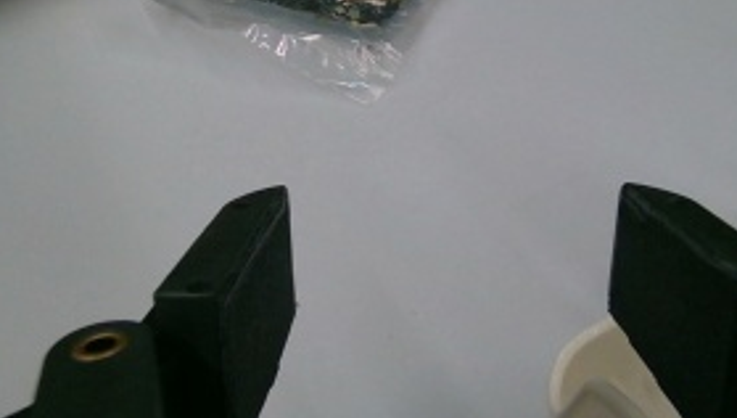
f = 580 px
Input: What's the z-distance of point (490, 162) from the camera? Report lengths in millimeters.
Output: 269 mm
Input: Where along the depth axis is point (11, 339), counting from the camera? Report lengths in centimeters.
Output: 22.6 cm
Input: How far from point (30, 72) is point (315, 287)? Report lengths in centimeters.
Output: 23.2 cm
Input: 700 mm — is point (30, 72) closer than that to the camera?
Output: yep
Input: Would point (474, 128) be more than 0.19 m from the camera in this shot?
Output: yep
